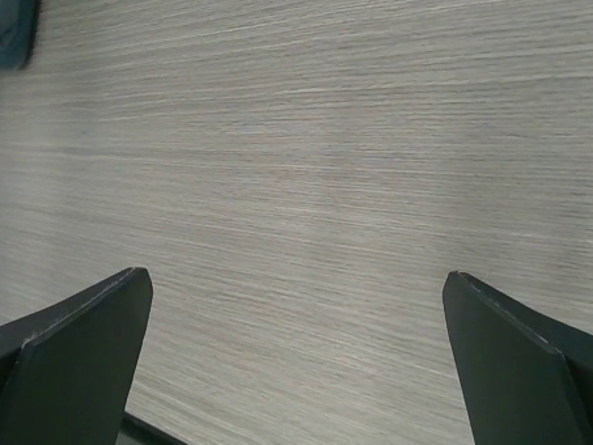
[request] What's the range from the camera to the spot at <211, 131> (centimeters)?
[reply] The spot at <211, 131> sits about 40.8 centimeters away.
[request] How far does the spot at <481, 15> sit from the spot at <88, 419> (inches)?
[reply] Estimated: 11.1 inches.
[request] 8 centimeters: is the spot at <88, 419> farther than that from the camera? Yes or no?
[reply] Yes
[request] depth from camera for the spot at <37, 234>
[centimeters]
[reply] Maybe 55.5 centimeters.
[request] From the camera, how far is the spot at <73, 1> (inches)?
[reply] Looks like 20.8 inches.
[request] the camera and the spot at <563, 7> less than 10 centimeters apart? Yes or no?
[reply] No
